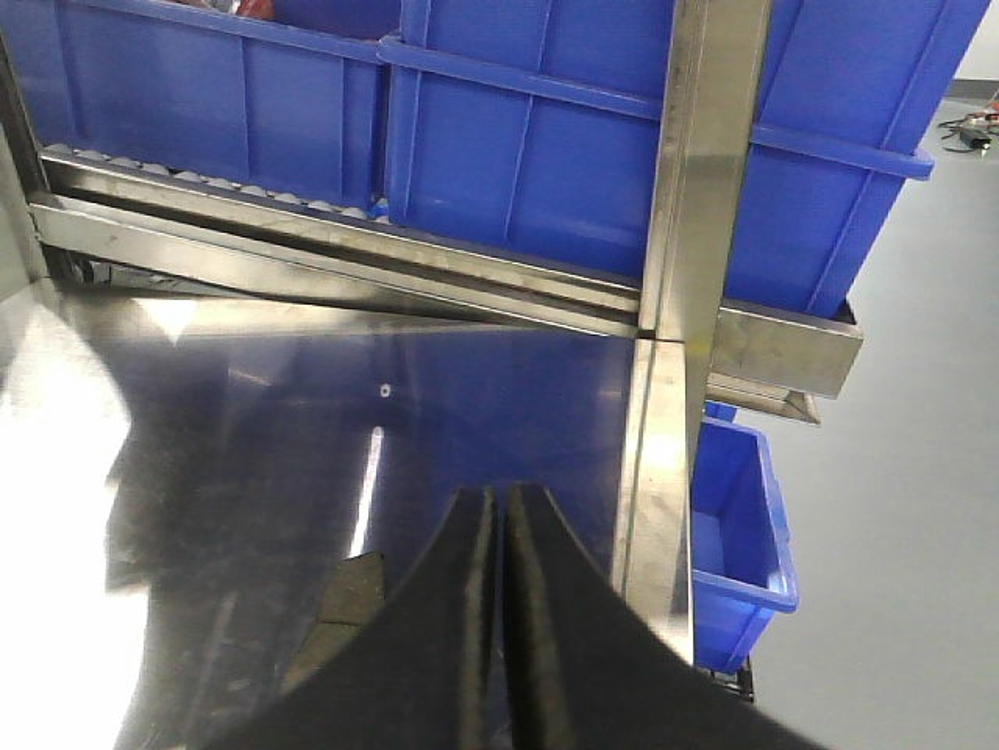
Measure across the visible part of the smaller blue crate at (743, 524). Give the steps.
True size ≈ 37.0 cm
Opposite edges: (741, 428), (747, 656)
Size in the image = √((747 - 741)² + (656 - 428)²) = 228 px
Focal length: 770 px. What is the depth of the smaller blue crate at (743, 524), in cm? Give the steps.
Distance from the camera = focal length · true size / size in the image = 770 · 37.0 / 228 = 125.0 cm
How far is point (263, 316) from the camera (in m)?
0.682
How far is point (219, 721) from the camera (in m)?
0.359
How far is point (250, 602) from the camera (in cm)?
41.6
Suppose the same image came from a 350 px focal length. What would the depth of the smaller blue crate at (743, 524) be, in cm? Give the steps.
Distance from the camera = focal length · true size / size in the image = 350 · 37.0 / 228 = 56.8 cm
